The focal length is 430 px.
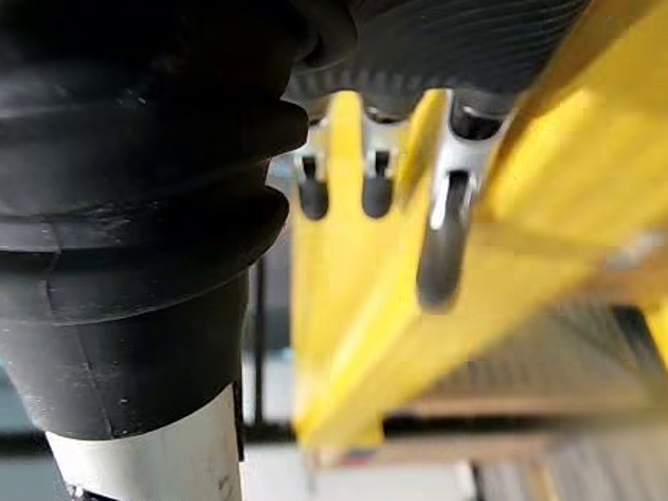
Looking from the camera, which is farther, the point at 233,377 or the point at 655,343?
the point at 655,343

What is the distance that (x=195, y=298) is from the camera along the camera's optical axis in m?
0.066

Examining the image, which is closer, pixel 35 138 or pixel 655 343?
pixel 35 138

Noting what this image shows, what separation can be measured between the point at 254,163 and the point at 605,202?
11.3cm

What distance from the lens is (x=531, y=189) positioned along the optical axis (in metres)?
0.123

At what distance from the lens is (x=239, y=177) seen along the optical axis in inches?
2.53

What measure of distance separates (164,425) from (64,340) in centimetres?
2.4

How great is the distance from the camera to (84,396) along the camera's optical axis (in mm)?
68

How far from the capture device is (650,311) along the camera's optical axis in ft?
1.968

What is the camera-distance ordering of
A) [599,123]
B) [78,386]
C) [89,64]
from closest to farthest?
[89,64] → [78,386] → [599,123]

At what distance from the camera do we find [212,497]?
0.090m

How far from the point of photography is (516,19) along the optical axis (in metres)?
0.076

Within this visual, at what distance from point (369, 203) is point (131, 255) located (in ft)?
0.457

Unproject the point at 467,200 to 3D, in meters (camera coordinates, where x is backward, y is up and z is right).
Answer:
(-0.118, 0.013, 0.036)

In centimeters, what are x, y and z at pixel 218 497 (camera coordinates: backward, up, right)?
(-9.1, -5.3, -2.5)

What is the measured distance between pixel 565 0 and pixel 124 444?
0.106 meters

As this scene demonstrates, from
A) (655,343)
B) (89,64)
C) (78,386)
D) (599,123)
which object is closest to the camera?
(89,64)

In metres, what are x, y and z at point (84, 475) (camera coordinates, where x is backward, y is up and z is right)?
(-0.077, -0.042, -0.046)

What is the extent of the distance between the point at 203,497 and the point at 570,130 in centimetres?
11.9

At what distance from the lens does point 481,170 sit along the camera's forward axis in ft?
0.378

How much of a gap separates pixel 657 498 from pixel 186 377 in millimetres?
1018

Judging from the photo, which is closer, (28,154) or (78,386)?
(28,154)

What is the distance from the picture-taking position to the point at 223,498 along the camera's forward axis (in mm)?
92
